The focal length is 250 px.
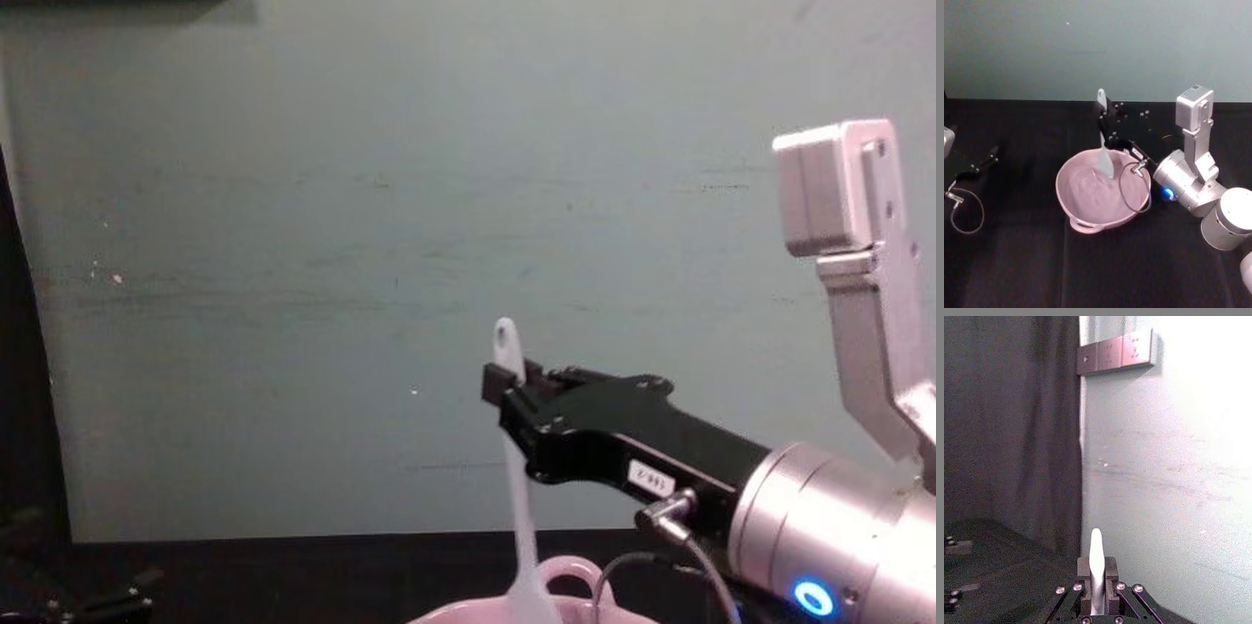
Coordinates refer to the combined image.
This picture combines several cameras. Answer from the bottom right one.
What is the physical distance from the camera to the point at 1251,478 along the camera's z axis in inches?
23.91

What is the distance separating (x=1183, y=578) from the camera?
2.397ft

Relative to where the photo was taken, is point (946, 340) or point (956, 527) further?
point (956, 527)

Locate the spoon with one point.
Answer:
[1096, 556]

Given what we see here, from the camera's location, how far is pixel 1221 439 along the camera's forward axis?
2.091ft

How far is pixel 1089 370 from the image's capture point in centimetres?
81.0

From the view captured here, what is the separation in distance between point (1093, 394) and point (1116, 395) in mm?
95

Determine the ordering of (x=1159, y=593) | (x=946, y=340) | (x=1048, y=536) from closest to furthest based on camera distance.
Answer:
(x=946, y=340), (x=1159, y=593), (x=1048, y=536)

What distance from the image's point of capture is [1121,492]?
2.726 ft

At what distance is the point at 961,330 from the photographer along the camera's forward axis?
659 millimetres

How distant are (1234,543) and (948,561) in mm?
673

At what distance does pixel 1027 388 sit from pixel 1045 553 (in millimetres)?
511

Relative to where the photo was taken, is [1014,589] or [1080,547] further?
[1080,547]

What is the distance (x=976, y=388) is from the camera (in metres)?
0.71

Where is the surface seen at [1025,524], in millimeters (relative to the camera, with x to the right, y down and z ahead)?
(-254, 191, 872)

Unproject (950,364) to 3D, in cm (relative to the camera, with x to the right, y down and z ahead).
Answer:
(-40.4, -28.9, 65.8)

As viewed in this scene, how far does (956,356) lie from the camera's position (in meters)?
0.66

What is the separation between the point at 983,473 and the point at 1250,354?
775 millimetres
